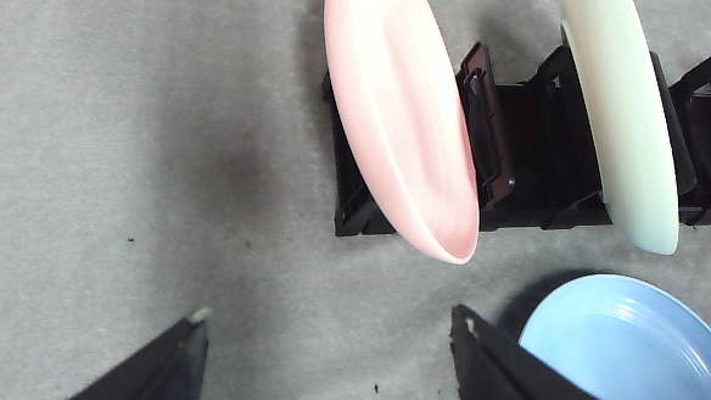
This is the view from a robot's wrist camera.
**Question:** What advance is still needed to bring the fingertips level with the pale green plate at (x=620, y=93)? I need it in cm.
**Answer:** 18.1 centimeters along the approach axis.

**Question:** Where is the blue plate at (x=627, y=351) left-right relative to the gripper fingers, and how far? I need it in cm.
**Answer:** Around 21.2 centimeters right.

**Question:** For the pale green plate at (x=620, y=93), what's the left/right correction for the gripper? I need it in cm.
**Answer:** Roughly 14.8 centimeters right.

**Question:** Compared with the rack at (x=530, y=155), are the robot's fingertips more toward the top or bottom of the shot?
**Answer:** The robot's fingertips are nearer the bottom of the shot than the rack at (x=530, y=155).

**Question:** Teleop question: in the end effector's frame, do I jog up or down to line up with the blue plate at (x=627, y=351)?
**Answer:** Move the gripper down.

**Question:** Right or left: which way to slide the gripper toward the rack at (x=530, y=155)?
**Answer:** Right.

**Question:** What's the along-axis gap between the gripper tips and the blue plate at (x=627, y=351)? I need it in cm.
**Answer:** I'd say 22.9 centimeters.

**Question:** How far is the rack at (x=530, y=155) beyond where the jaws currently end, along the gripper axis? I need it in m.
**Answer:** About 0.301 meters.

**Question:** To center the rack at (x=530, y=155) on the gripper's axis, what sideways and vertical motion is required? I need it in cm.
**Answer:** It's 15.1 centimeters right and 5.1 centimeters down in the gripper's frame.

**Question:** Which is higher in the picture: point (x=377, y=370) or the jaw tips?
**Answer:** In the picture, the jaw tips appear higher than point (x=377, y=370).

